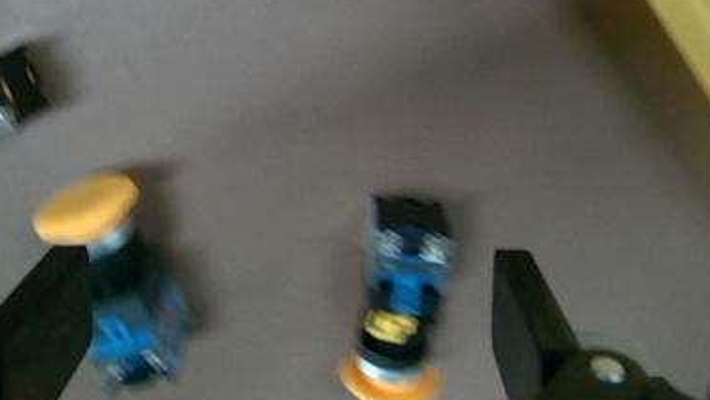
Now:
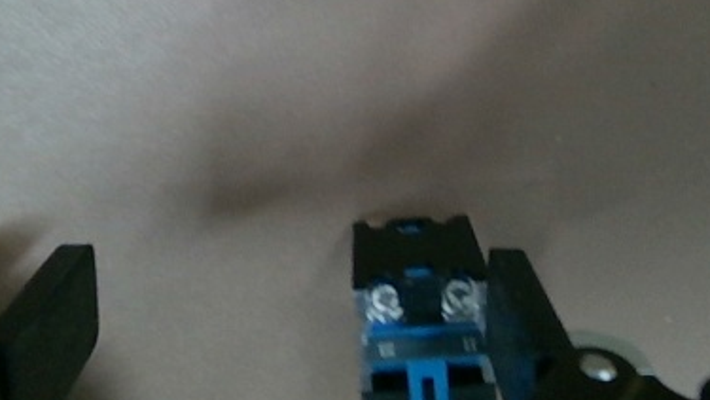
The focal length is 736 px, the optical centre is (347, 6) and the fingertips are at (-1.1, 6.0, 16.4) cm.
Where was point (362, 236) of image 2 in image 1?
[382, 204]
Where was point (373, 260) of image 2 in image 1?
[388, 218]
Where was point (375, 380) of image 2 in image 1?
[382, 284]
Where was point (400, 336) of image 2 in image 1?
[397, 260]
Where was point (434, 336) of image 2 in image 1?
[415, 263]
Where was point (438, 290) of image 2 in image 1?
[420, 238]
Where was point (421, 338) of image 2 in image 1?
[408, 263]
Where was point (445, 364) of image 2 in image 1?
[418, 280]
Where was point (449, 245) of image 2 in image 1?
[430, 216]
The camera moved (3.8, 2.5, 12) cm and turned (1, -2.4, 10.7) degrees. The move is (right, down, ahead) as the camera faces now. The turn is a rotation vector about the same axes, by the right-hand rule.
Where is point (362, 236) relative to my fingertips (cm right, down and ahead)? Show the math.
Same point in image 1: (382, 204)
Lens distortion: small
With the camera's turn undone = (382, 204) rotated by (-1, 2.4, -10.7) degrees = (451, 206)
Shift in x = 451 - 362 = 89 px
Pixels from centre = 451 - 347 = 104 px
Depth = (focal length * move right - pixels from centre * move ahead) / shift = (736 * 3.8 - 104 * 12) / 89 = (2796.8 - 1248) / 89 = 1548.8 / 89 = 17.4 cm
Right of the camera = (x - centre x) * depth / focal length = (362 - 347) * 17.4 / 736 = 0.4 cm
Down from the camera = (y - centre y) * depth / focal length = (236 - 6) * 17.4 / 736 = 5.4 cm
From the fingertips = (right, down, depth) - fingertips = (0.4, 5.4, 17.4) - (-1.1, 6.0, 16.4) = (1.5, -0.6, 1.0) cm
Would the fingertips close on that exact spot? maybe
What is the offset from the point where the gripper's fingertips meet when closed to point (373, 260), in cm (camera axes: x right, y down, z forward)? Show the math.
Same point in image 1: (388, 218)
Lens distortion: small
With the camera's turn undone = (388, 218) rotated by (-1, 2.4, -10.7) degrees = (459, 219)
Shift in x = 459 - 373 = 86 px
Pixels from centre = 459 - 347 = 112 px
Depth = (focal length * move right - pixels from centre * move ahead) / shift = (736 * 3.8 - 112 * 12) / 86 = (2796.8 - 1344) / 86 = 1452.8 / 86 = 16.9 cm
Right of the camera = (x - centre x) * depth / focal length = (373 - 347) * 16.9 / 736 = 0.6 cm
Down from the camera = (y - centre y) * depth / focal length = (260 - 6) * 16.9 / 736 = 5.8 cm
From the fingertips = (right, down, depth) - fingertips = (0.6, 5.8, 16.9) - (-1.1, 6.0, 16.4) = (1.7, -0.2, 0.5) cm
Would the fingertips close on that exact spot? maybe
